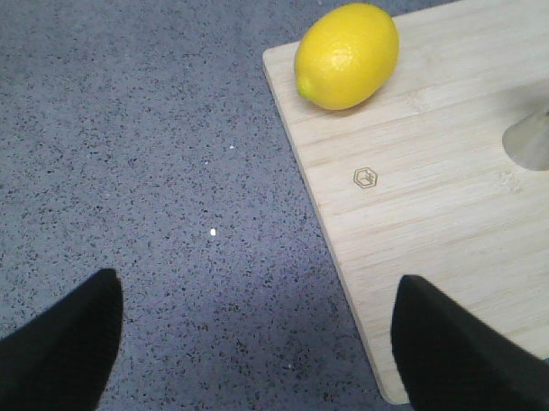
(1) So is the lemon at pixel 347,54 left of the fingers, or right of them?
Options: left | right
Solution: right
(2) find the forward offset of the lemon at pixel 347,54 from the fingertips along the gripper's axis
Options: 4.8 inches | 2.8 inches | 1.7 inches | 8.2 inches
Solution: 8.2 inches
